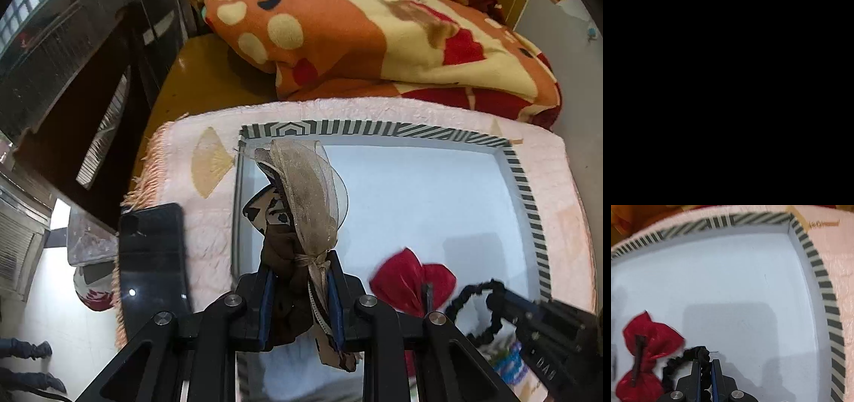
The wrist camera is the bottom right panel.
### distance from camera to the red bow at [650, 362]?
0.129 metres

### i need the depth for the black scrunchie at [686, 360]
0.127 metres

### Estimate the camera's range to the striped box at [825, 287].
0.125 metres

